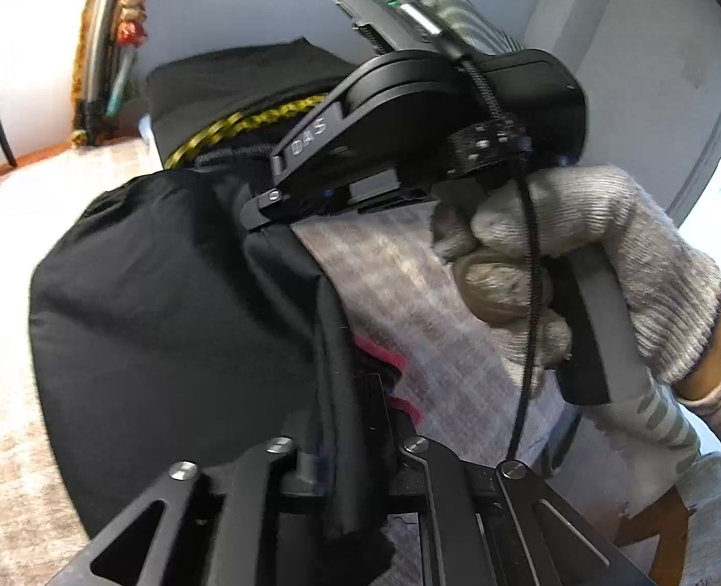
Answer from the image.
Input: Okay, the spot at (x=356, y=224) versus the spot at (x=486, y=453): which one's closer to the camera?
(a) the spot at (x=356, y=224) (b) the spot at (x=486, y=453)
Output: (b) the spot at (x=486, y=453)
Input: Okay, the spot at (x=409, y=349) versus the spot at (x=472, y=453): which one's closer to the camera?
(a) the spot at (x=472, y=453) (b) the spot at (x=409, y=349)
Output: (a) the spot at (x=472, y=453)
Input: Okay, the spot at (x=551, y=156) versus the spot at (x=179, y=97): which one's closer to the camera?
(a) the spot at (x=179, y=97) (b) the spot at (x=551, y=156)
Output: (b) the spot at (x=551, y=156)
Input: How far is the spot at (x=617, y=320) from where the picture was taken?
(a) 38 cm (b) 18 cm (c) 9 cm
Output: (c) 9 cm
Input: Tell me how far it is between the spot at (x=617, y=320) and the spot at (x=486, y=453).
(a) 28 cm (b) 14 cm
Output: (b) 14 cm
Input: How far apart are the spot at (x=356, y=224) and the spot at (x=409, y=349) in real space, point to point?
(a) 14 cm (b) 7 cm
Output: (a) 14 cm
